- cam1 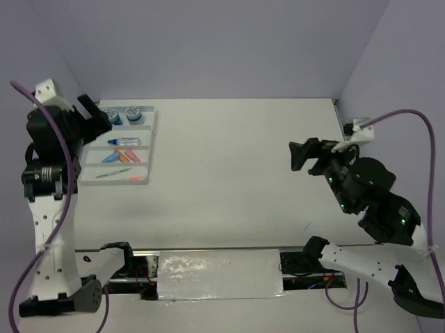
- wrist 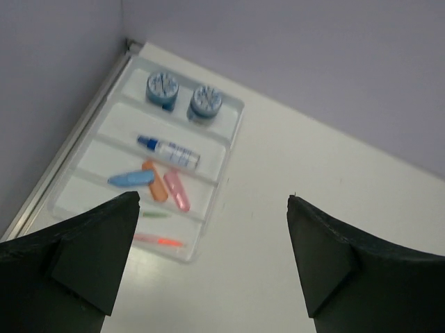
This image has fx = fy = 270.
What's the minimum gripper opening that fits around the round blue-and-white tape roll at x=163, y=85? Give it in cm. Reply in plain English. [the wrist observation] It measures about 6.2 centimetres.
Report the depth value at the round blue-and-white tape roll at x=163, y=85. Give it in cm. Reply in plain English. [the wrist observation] 53.7 centimetres or so.
